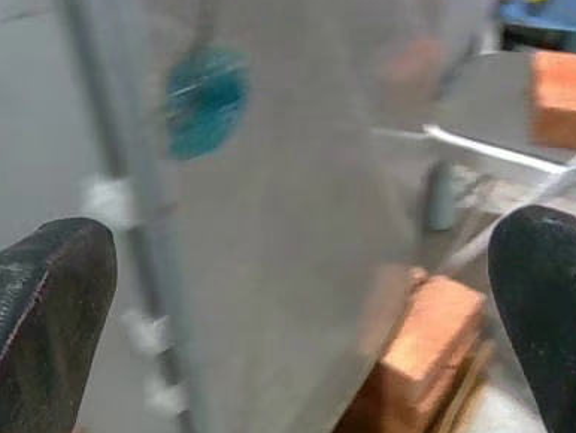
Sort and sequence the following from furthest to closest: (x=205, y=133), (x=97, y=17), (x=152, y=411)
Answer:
1. (x=152, y=411)
2. (x=205, y=133)
3. (x=97, y=17)

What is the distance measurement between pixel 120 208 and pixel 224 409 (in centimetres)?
21.4

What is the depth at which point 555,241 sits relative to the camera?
88mm

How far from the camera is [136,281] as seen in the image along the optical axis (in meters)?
0.438

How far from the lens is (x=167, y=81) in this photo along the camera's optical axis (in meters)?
0.336

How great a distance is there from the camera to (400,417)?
0.889 meters

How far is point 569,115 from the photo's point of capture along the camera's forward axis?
869 mm

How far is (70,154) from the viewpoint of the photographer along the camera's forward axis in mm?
386

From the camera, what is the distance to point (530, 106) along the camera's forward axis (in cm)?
95.0

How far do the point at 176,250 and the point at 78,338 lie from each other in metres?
0.314

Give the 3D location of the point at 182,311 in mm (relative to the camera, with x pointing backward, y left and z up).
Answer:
(-432, 75, -67)

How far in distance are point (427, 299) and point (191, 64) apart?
68.4cm

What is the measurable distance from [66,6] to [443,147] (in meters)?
0.702

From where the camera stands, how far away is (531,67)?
1.006 metres

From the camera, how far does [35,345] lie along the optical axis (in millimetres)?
68

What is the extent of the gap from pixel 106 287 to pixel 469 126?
0.902 meters

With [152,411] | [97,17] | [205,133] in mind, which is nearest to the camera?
[97,17]

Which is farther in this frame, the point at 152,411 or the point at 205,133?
the point at 152,411

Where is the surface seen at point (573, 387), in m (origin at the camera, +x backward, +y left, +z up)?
(-0.079, -0.036, -0.022)

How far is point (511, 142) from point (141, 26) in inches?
28.09

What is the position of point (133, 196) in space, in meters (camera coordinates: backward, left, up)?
(-0.379, 0.097, 0.013)
